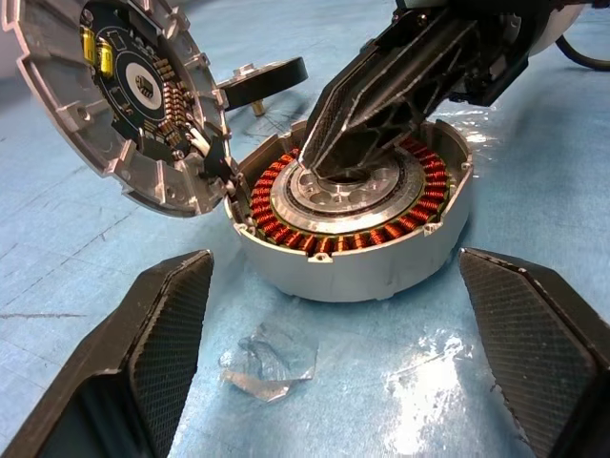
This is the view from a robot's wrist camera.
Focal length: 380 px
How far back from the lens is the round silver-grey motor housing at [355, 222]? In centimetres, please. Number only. 13.0
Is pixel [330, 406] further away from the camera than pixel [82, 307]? no
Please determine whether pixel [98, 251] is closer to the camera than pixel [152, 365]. no
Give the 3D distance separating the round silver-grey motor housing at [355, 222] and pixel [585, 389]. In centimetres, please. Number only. 8.1
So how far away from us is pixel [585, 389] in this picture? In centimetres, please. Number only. 6.0
